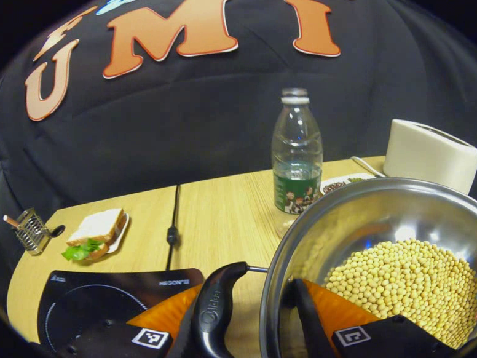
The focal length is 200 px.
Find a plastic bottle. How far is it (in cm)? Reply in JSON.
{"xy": [296, 159], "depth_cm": 20.3}
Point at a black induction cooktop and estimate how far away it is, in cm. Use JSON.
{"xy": [101, 299], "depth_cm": 14.6}
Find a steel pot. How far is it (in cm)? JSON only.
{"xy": [397, 207], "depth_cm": 17.0}
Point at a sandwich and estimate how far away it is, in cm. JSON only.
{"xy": [98, 233], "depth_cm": 26.0}
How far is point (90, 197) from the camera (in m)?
0.50
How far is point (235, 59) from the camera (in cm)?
34.0
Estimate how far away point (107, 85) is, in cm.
31.2
